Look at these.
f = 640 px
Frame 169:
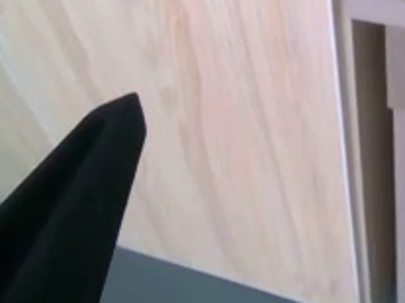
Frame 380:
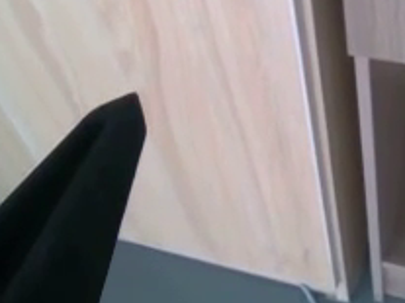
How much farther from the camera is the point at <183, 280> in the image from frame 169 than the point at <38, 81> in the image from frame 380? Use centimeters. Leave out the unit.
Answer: 31.9
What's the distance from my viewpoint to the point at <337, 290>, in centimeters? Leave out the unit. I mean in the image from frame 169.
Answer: 90.2
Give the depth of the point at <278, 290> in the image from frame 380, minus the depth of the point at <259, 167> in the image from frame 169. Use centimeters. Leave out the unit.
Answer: 30.1
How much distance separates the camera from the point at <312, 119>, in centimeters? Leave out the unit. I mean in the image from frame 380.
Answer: 67.1
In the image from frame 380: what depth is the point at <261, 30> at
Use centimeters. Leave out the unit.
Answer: 60.0
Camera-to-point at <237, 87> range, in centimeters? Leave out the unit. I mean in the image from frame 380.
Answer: 67.4
